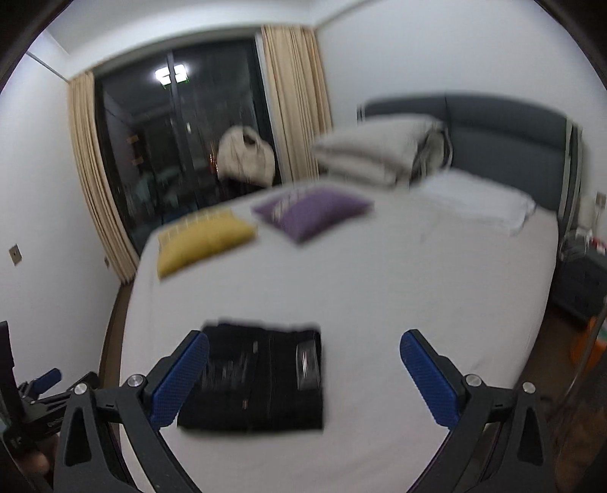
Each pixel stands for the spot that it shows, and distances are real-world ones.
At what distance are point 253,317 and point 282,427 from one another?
28.2 cm

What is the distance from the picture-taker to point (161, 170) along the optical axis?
238.6cm

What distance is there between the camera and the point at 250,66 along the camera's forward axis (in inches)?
77.97

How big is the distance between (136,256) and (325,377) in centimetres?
248.9

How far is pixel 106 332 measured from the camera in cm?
137.8

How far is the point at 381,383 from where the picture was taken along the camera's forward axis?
0.326m

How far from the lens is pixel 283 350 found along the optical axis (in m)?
0.327

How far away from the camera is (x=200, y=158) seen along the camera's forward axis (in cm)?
244.0

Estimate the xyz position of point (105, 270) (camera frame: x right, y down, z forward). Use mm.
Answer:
(-1877, 67, 1638)

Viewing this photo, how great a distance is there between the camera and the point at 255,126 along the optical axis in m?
2.473

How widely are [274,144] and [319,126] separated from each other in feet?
1.943

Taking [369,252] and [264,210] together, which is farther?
[264,210]

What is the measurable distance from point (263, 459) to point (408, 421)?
0.213 metres

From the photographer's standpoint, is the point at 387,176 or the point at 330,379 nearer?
the point at 330,379

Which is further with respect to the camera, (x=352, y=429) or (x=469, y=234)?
(x=469, y=234)

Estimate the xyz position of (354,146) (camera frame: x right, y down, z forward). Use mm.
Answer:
(341, -766, 1380)

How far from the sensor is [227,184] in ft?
7.038
